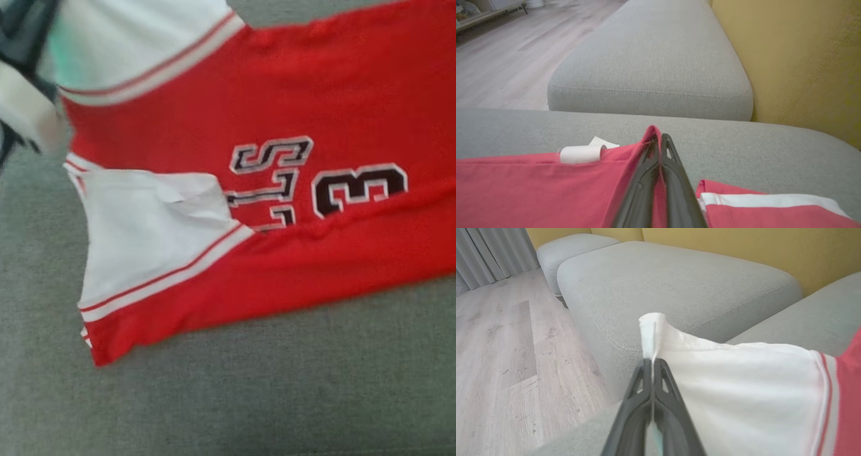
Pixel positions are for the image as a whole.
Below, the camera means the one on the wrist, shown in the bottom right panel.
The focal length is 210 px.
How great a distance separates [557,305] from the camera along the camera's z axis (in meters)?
1.636

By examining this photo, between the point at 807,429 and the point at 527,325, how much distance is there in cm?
161.0

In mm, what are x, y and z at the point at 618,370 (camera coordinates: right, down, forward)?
(-88, 61, 460)

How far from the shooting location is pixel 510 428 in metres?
0.736

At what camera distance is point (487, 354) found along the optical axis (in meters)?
1.194

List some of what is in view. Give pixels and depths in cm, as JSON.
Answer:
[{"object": "pale wooden floor", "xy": [459, 378], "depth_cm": 103.7}]

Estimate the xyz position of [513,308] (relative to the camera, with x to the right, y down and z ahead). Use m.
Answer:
(-1.232, -0.286, 1.760)

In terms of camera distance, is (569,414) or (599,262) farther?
(599,262)

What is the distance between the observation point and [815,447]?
179 millimetres

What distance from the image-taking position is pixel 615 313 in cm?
54.2

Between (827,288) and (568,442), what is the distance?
1.912 ft

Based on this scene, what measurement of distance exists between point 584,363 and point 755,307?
0.757 meters

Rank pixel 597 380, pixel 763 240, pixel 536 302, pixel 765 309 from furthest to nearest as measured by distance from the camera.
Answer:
pixel 536 302, pixel 597 380, pixel 763 240, pixel 765 309

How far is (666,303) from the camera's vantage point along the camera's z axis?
517mm

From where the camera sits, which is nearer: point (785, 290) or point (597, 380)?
point (785, 290)

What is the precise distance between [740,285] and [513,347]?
4.142 feet

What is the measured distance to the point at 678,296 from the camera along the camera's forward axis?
0.537 meters

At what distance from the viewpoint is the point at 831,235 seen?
544 mm
